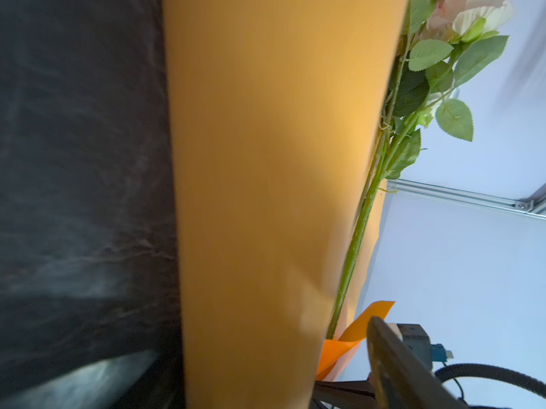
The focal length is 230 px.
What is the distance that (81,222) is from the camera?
5.7 cm

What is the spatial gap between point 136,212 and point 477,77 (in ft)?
1.930

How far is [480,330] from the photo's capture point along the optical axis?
2.145ft

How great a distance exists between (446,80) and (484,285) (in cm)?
71.7

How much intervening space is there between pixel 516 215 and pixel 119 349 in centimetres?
100.4

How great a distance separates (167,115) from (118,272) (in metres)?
0.044

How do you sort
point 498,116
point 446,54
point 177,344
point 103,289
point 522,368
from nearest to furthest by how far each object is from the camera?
point 103,289
point 177,344
point 446,54
point 498,116
point 522,368

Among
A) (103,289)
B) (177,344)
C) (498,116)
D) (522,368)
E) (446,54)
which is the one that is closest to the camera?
(103,289)

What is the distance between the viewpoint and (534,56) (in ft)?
1.144

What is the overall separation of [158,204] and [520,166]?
2.684ft

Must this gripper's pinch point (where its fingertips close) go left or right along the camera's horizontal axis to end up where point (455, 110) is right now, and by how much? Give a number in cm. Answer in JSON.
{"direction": "right", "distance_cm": 20.2}

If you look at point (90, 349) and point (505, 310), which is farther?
point (505, 310)

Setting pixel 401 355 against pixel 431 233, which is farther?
pixel 431 233

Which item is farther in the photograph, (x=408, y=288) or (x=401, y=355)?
(x=408, y=288)

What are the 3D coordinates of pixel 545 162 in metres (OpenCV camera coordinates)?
(0.636, -0.093, 0.512)

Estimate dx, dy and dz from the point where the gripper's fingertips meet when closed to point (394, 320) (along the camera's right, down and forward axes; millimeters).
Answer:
(398, 307, 655)

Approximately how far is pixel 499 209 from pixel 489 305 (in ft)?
0.900

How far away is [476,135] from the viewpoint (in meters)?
0.525

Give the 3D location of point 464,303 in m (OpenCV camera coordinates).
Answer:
(0.585, 0.282, 0.684)

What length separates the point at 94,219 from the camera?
59 millimetres

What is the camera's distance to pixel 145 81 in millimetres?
61

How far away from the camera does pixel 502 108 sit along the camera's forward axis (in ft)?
1.457

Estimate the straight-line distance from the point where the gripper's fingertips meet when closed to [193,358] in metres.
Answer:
0.033

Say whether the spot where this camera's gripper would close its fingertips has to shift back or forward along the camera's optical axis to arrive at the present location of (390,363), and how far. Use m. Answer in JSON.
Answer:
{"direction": "back", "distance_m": 0.022}

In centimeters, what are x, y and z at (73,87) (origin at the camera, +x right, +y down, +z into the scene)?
(-4.2, -2.3, 5.0)

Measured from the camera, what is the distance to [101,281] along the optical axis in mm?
64

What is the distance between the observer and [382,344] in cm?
7.9
